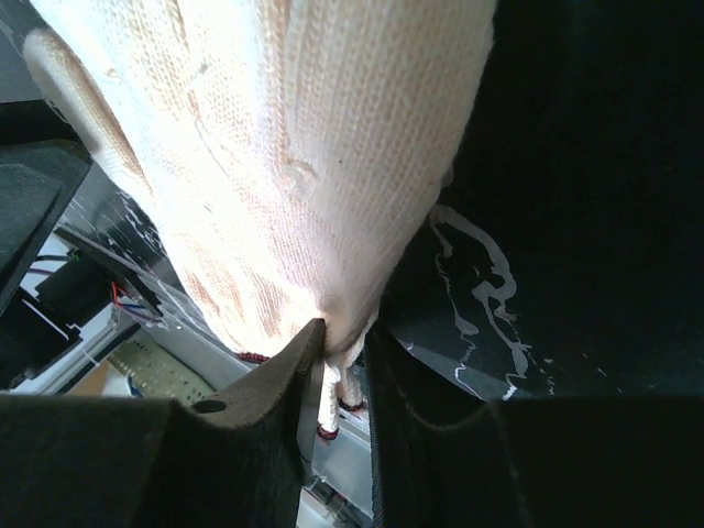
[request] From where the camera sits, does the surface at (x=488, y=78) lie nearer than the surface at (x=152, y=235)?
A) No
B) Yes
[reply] B)
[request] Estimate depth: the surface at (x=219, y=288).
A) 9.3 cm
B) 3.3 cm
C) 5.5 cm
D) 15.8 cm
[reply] D)
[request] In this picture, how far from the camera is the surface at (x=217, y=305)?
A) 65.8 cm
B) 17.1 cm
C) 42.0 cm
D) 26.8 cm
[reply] B)
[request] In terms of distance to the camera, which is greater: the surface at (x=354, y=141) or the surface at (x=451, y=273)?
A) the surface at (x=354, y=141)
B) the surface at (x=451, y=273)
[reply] B)
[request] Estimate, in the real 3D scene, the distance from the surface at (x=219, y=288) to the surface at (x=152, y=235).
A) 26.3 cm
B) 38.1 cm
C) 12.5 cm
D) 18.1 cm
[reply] C)
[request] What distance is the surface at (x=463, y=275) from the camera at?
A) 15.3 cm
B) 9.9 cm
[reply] B)
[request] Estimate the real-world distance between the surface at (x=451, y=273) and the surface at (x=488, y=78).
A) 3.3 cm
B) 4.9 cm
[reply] B)
